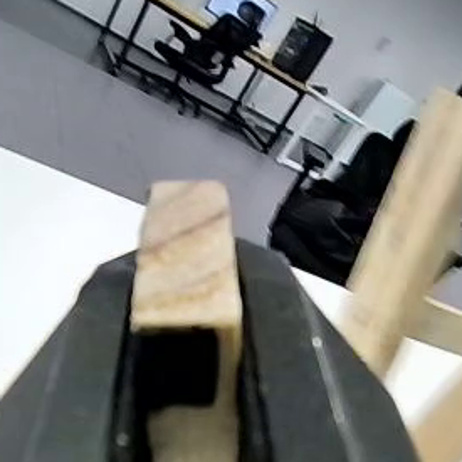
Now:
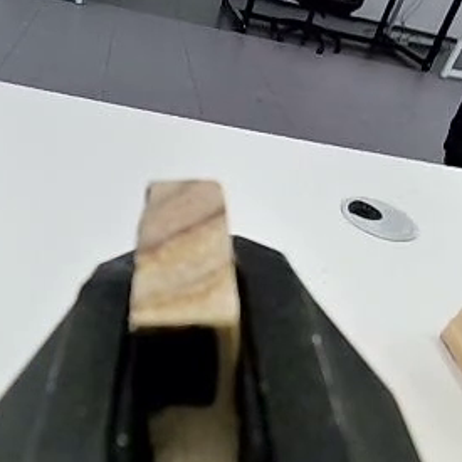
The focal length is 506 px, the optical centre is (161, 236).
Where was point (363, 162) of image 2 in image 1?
hidden
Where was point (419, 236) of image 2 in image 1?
hidden
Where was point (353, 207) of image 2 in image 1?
hidden
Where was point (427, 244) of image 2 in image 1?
hidden
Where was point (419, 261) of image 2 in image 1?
hidden
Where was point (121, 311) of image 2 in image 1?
on the gripper
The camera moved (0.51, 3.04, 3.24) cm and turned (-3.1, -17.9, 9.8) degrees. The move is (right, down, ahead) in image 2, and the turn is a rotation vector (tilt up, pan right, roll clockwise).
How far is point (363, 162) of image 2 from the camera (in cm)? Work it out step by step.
In image 1: hidden, so can't triangulate
Estimated depth ≈ 48.9 cm
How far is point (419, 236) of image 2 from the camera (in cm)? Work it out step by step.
In image 1: hidden, so can't triangulate
Estimated depth ≈ 40.8 cm
